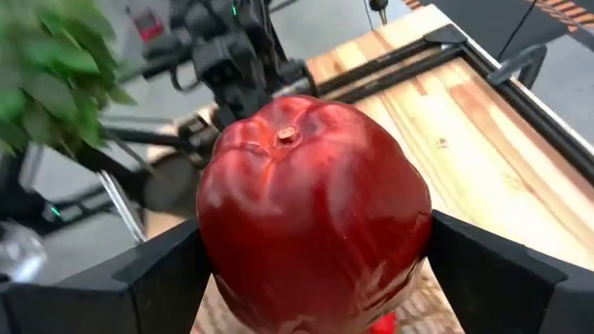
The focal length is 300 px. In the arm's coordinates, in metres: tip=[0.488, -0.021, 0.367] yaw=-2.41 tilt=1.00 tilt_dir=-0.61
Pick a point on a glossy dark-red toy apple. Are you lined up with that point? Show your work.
Glossy dark-red toy apple: at (314, 216)
Where the gripper would land if lowered straight down: (325, 220)
Gap right in the image ≈ 0.006 m (measured in the arm's xy plane; from this camera angle, the point appears left of the landing spot)
Gap up in the image ≈ -0.015 m
Image right, in the arm's axes = (cos(yaw), sin(yaw)) = (cos(-2.41), sin(-2.41)) = (-0.744, -0.668)
Image up, in the arm's axes = (-sin(yaw), cos(yaw)) = (0.668, -0.744)
Move = gap right × image right + gap up × image up = 0.006 × (-0.744, -0.668) + (-0.015) × (0.668, -0.744) = (-0.014, 0.007) m
New position = tip + move = (0.488, -0.021) + (-0.014, 0.007) = (0.474, -0.014) m
Distance to move = √((-0.014)² + 0.007²) = 0.016 m
Lined up (within 0.02 m)? 0.016 < 0.02, so yes
